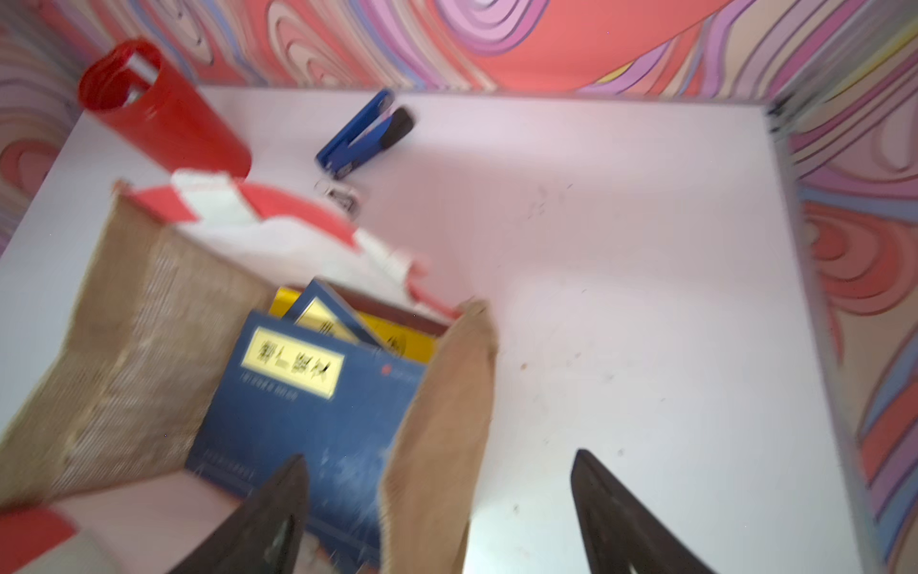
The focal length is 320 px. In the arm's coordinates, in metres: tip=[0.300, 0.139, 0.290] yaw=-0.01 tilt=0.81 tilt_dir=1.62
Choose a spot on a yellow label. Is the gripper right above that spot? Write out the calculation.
Yellow label: pixel (282, 357)
Where the gripper would land: (460, 425)
Gap right in the image ≈ -0.156 m
Gap up in the image ≈ 0.056 m
Image right, in the arm's axes = (cos(yaw), sin(yaw)) = (cos(-0.01), sin(-0.01)) = (1.000, -0.010)
Image up, in the arm's axes = (-sin(yaw), cos(yaw)) = (0.010, 1.000)
Move = gap right × image right + gap up × image up = -0.156 × (1.000, -0.010) + 0.056 × (0.010, 1.000) = (-0.155, 0.058) m
New position = tip + move = (0.300, 0.139) + (-0.155, 0.058) = (0.145, 0.197) m
Length of the move = √((-0.155)² + 0.058²) = 0.165 m
Lined up (within 0.02 m)? 0.165 ≥ 0.02, so no
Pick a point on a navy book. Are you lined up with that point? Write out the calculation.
Navy book: pixel (317, 395)
Where the gripper would land: (460, 425)
Gap right in the image ≈ -0.117 m
Gap up in the image ≈ 0.026 m
Image right, in the arm's axes = (cos(yaw), sin(yaw)) = (cos(-0.01), sin(-0.01)) = (1.000, -0.010)
Image up, in the arm's axes = (-sin(yaw), cos(yaw)) = (0.010, 1.000)
Move = gap right × image right + gap up × image up = -0.117 × (1.000, -0.010) + 0.026 × (0.010, 1.000) = (-0.117, 0.027) m
New position = tip + move = (0.300, 0.139) + (-0.117, 0.027) = (0.183, 0.166) m
Length of the move = √((-0.117)² + 0.027²) = 0.120 m
Lined up (within 0.02 m)? 0.120 ≥ 0.02, so no
